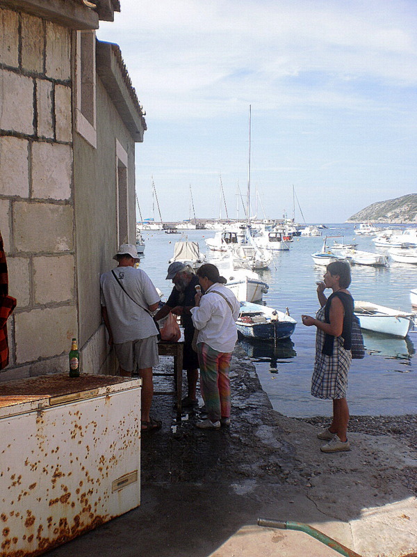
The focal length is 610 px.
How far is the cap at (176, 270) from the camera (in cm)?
651.8
